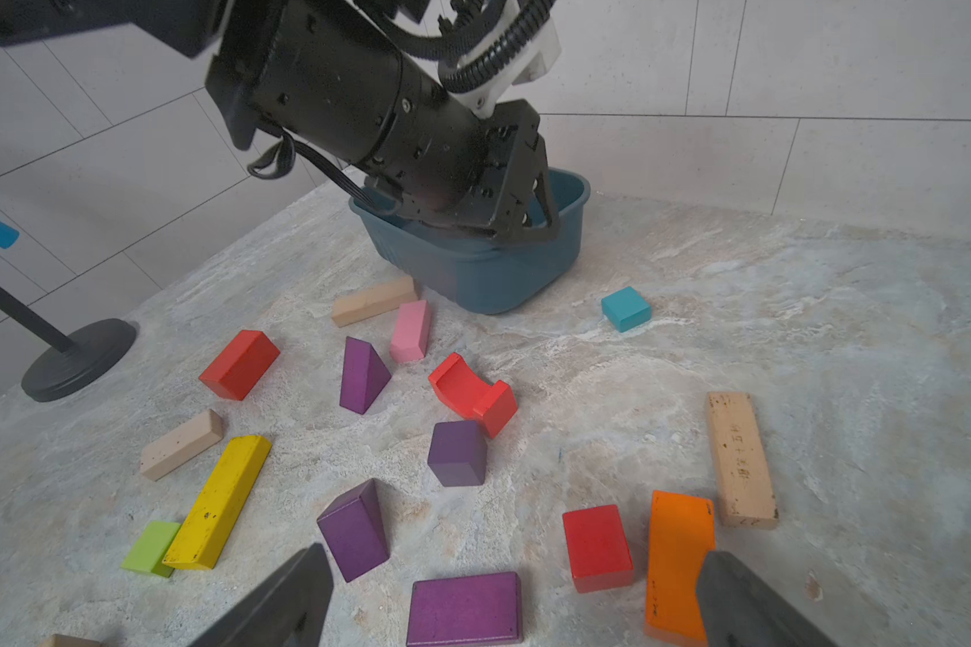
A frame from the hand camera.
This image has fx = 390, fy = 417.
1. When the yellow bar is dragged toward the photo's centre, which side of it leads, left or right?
right
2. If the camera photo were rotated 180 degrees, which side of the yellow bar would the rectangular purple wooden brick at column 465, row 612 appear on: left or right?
left
